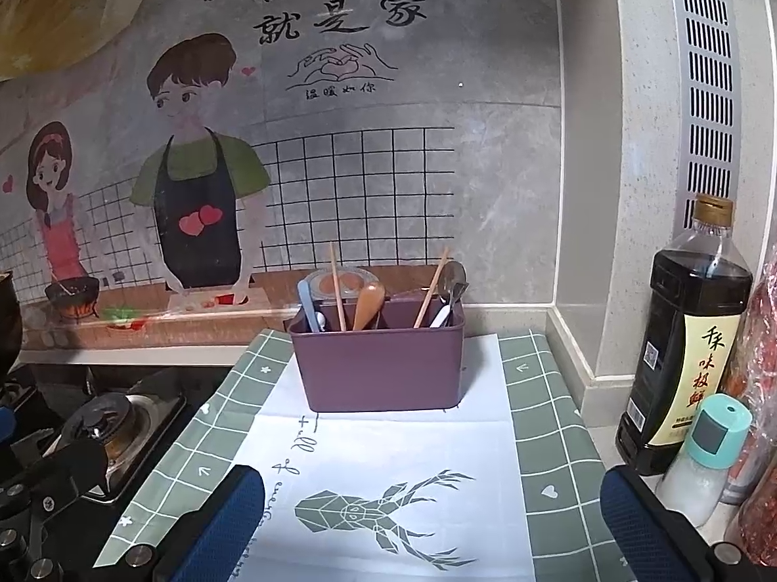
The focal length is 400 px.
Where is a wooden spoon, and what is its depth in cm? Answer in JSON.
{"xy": [370, 300], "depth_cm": 46.7}
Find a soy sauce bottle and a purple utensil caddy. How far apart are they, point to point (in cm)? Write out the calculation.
Soy sauce bottle: at (702, 279), depth ~ 25.3 cm
Purple utensil caddy: at (395, 365), depth ~ 43.0 cm
Difference in the image plane ~ 25.3 cm
Depth difference = 43.0 - 25.3 = 17.7 cm
Total distance = sqrt(difference in the image plane**2 + depth difference**2) = sqrt(25.3**2 + 17.7**2) = 30.9 cm
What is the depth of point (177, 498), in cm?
32.3
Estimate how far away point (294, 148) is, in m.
0.478
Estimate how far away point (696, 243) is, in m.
0.274
